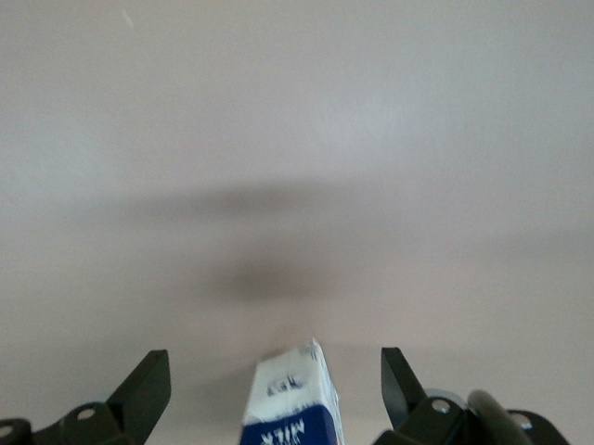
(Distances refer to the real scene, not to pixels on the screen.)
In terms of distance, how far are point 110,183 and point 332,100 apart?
0.240 meters

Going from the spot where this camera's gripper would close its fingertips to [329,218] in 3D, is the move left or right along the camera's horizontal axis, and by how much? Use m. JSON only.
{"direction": "right", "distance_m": 0.042}

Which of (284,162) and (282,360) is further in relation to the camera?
(282,360)

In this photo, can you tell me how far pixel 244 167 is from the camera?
359mm

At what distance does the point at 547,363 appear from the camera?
1.263ft

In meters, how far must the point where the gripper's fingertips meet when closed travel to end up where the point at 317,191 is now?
0.219

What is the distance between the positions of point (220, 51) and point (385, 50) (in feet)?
0.511

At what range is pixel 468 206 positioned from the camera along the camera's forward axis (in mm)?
357

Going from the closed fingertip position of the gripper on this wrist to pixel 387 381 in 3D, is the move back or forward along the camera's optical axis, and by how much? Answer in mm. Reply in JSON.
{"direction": "back", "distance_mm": 25}

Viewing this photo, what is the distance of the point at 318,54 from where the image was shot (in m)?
0.336

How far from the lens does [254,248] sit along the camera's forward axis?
37.4 cm

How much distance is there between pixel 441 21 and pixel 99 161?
358 mm

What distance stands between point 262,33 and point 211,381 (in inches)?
14.58

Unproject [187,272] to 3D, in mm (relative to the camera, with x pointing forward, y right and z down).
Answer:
(382, -120, 51)

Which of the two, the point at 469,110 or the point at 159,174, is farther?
the point at 159,174

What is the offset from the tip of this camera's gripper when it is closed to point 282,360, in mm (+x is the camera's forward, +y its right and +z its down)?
(217, -7, 85)

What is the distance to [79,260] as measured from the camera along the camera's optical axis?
38.5 cm

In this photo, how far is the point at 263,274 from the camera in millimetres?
379

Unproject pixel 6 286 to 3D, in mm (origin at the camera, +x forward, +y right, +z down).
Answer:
(394, -324, 69)

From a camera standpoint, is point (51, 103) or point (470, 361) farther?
point (470, 361)

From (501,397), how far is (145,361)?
40.8cm

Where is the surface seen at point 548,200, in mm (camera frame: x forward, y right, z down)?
(353, 248, -23)

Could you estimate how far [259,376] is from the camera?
0.365m

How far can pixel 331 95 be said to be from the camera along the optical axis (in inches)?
13.50

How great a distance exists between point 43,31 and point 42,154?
0.384 feet
